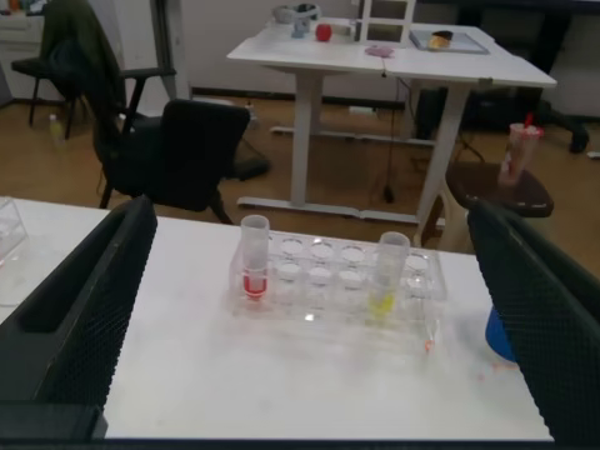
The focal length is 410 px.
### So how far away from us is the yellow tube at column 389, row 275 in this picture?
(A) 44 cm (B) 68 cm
(A)

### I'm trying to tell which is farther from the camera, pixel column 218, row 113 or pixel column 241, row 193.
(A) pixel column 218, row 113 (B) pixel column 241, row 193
(B)

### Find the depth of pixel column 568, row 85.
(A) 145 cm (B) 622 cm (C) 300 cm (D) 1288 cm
(C)

